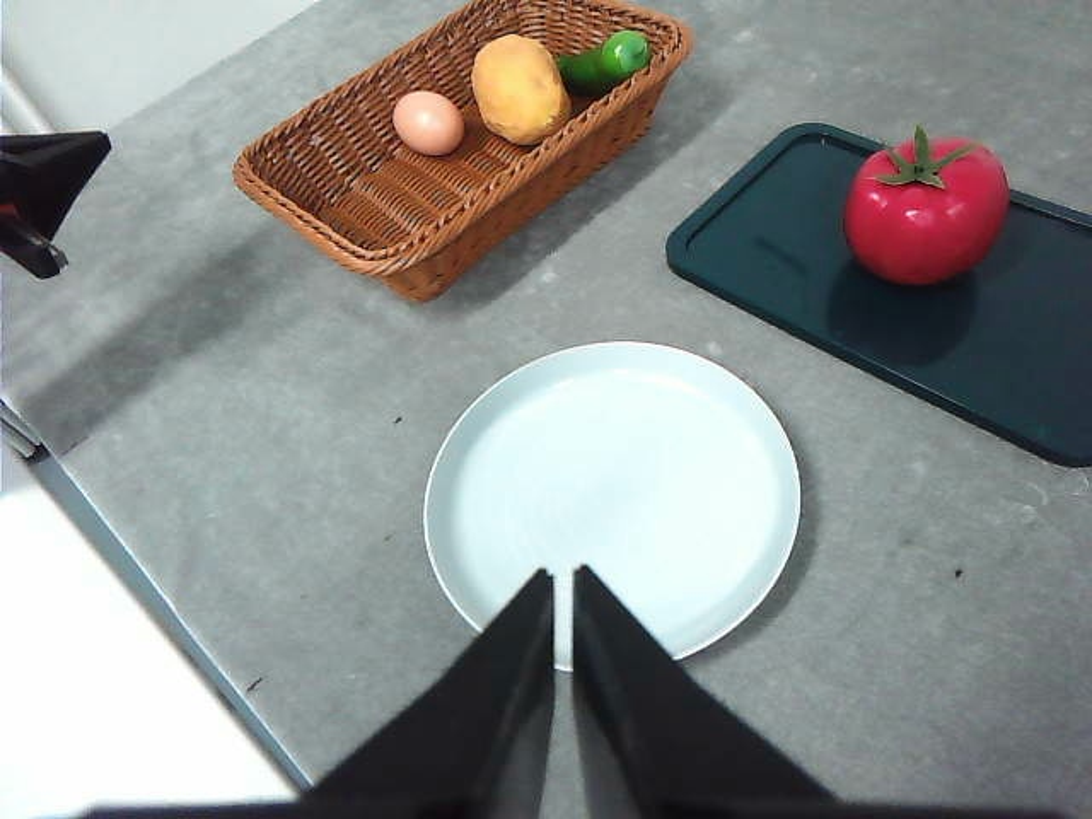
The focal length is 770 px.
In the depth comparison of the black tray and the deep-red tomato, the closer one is the deep-red tomato.
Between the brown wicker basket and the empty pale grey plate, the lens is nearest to the empty pale grey plate.
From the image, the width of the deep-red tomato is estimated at 0.077 meters.
